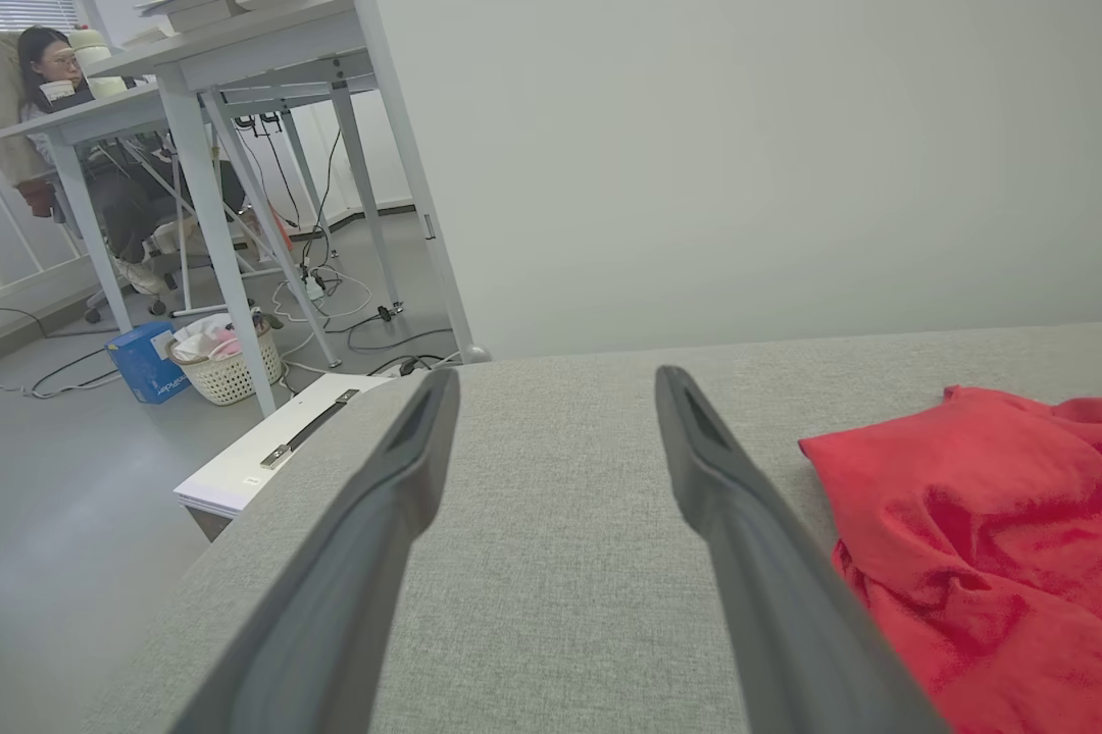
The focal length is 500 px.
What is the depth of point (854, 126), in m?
0.51
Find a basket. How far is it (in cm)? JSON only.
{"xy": [216, 375], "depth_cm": 126.8}
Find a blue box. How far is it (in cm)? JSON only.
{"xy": [140, 348], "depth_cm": 135.4}
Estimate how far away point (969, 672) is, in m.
0.16
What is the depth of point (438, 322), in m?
1.56
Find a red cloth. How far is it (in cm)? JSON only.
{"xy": [1010, 497], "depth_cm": 19.2}
